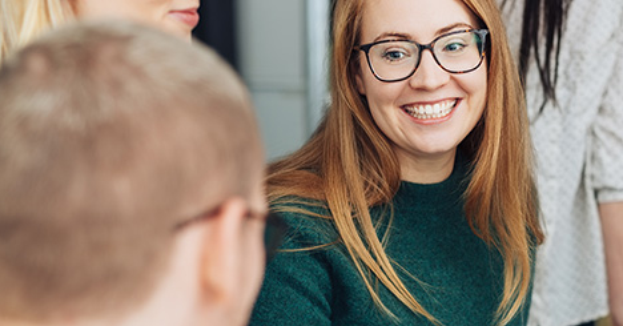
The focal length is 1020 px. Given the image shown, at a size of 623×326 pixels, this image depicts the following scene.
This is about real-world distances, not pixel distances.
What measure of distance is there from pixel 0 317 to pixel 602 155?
1351 millimetres

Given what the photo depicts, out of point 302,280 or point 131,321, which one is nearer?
point 131,321

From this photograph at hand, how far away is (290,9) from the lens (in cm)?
308

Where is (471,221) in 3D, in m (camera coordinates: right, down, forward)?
(0.23, 0.08, 1.44)

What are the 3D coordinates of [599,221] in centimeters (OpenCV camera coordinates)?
(54, 11, 186)

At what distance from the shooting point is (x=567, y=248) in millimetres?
1891

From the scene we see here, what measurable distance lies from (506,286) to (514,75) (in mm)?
304

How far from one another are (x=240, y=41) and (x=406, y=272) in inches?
73.2

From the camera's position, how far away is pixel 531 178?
154 cm

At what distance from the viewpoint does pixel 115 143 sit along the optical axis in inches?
24.5

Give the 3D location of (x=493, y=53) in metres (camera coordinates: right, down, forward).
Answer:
(0.25, -0.15, 1.41)

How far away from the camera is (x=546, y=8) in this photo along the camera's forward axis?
66.3 inches

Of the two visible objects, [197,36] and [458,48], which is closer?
[458,48]

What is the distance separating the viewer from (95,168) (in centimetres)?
62

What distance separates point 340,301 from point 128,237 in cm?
71

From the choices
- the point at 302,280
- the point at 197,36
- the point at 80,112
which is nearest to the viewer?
the point at 80,112

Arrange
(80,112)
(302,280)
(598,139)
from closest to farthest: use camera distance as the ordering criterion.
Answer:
(80,112), (302,280), (598,139)

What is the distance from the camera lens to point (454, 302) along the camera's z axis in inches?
53.9

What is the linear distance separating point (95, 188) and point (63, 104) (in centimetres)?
5

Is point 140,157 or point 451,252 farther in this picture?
point 451,252

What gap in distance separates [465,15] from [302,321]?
0.47m

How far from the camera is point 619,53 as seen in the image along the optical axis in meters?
1.82

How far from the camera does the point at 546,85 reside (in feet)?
5.59
